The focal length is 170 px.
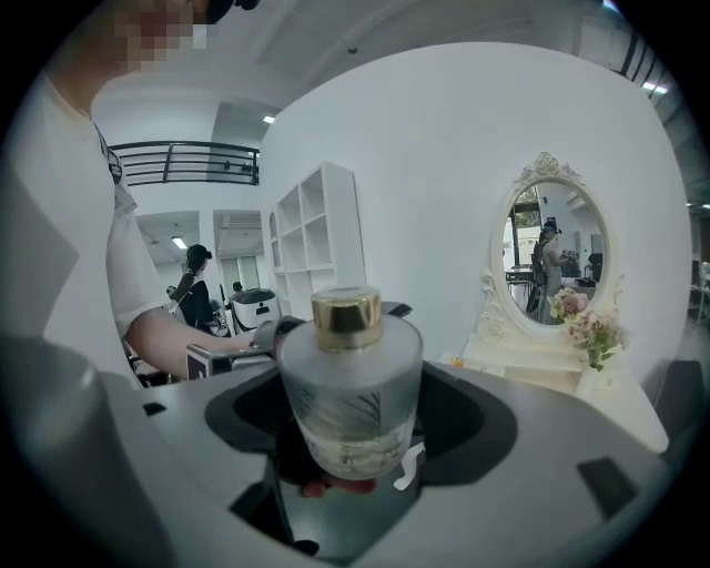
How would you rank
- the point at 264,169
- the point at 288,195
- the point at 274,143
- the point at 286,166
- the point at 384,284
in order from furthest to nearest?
the point at 264,169 → the point at 274,143 → the point at 286,166 → the point at 288,195 → the point at 384,284

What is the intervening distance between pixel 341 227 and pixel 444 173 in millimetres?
608

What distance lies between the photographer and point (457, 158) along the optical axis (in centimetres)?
57.3

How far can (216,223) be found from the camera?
99.78 inches

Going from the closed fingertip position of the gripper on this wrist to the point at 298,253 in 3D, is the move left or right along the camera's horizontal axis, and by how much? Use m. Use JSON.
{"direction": "left", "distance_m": 0.470}

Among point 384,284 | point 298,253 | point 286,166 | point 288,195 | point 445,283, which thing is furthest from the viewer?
point 286,166

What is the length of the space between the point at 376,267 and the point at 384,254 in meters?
0.101

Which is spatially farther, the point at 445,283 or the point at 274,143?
the point at 274,143

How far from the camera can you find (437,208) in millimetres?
696

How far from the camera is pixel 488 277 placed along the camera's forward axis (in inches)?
22.24

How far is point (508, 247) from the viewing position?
0.512 m

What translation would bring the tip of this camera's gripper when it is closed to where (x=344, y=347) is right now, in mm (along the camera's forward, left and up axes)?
(-42, -3, 27)

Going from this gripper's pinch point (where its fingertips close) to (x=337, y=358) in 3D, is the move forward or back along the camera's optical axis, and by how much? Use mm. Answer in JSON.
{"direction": "back", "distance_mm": 43}

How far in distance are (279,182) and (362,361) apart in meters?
2.367

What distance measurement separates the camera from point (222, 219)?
2424mm

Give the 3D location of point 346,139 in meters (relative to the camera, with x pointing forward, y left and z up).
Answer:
(0.983, 0.053, 1.029)

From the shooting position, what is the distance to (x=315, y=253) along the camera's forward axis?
1.116 metres

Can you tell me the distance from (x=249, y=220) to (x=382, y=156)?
118.30 inches

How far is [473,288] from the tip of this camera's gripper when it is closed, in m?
0.754

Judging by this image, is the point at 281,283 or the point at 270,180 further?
the point at 270,180

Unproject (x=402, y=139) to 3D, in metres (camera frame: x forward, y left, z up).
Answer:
(0.727, -0.260, 0.780)

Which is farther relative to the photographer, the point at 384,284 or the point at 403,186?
the point at 384,284

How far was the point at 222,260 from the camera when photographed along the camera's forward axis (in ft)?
15.760

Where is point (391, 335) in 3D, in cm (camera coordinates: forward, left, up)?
(7.4, -1.7, -2.4)

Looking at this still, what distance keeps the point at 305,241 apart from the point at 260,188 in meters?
2.204

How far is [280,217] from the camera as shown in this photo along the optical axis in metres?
1.328

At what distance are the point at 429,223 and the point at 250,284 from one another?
6.220 meters
